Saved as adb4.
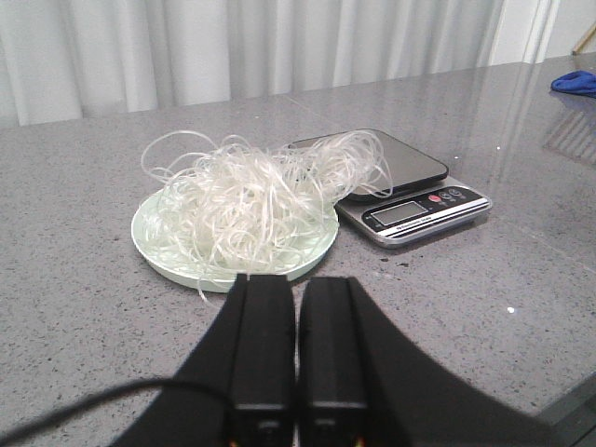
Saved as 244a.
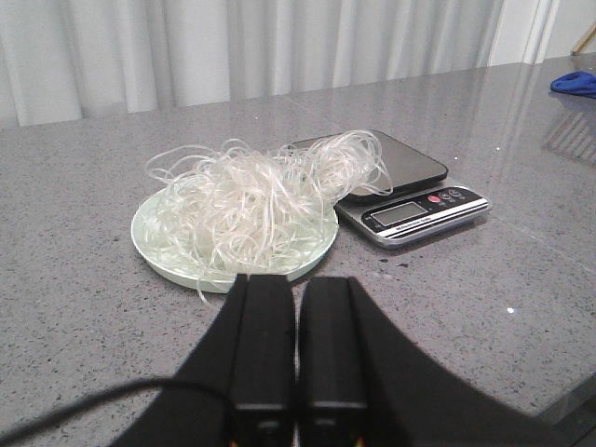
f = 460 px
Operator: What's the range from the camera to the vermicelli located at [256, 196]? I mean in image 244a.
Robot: Approximately 14.2 inches
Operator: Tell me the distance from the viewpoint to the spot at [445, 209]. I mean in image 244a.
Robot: Approximately 17.5 inches
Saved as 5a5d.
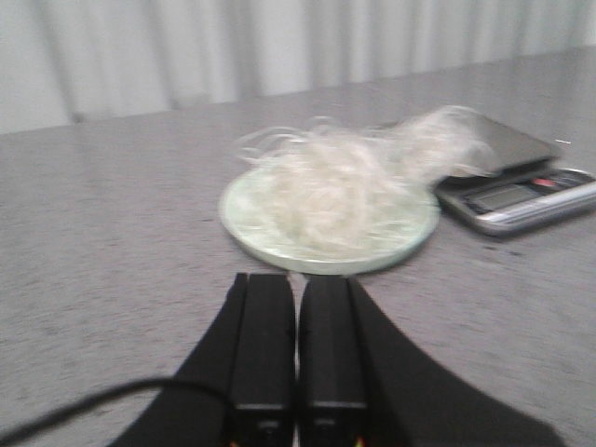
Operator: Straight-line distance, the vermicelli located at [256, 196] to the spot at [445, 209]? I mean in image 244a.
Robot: Approximately 7.7 inches
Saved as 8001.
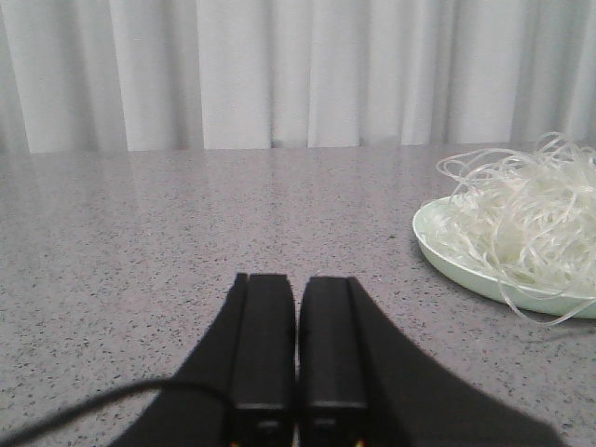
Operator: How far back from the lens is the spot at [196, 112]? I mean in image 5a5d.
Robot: Approximately 27.5 inches
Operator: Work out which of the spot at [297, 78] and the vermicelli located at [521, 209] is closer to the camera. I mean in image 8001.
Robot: The vermicelli located at [521, 209]
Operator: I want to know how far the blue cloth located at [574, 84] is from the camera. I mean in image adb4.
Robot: Approximately 35.7 inches
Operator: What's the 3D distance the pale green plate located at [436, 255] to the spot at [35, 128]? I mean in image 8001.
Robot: Approximately 25.4 inches
